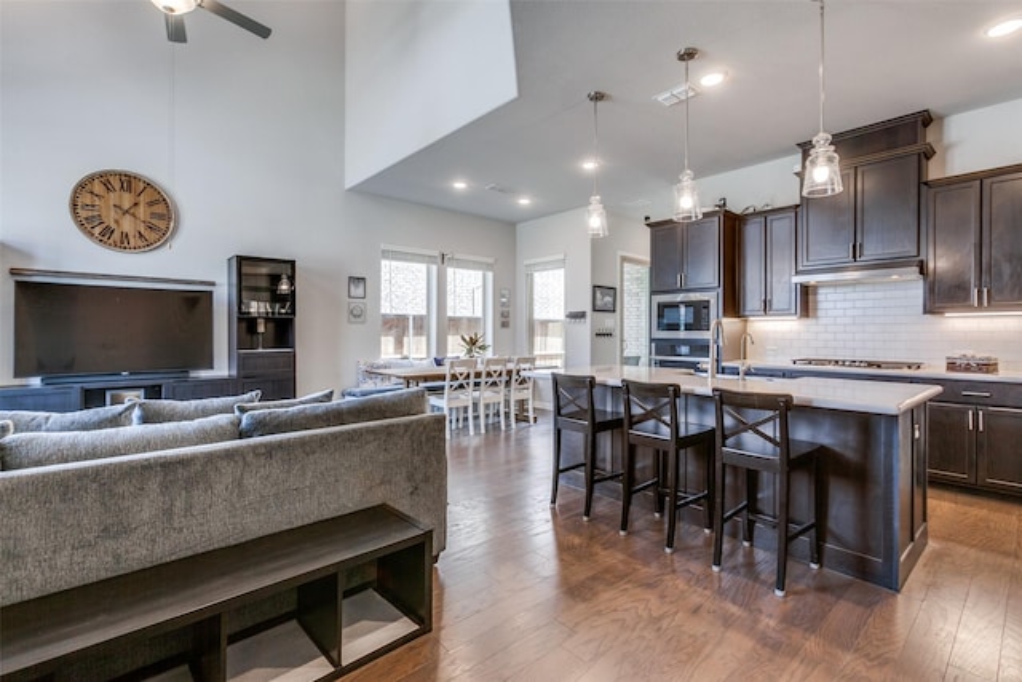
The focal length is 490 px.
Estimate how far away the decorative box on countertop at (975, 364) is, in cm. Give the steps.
Edges: (945, 362), (999, 364)
Actual size ≈ 39.7 cm
Size in pixels = √((999 − 945)² + (364 − 362)²) = 54 px
Distance = focal length × actual size ÷ size in pixels = 490 × 39.7 ÷ 54 = 360.2 cm
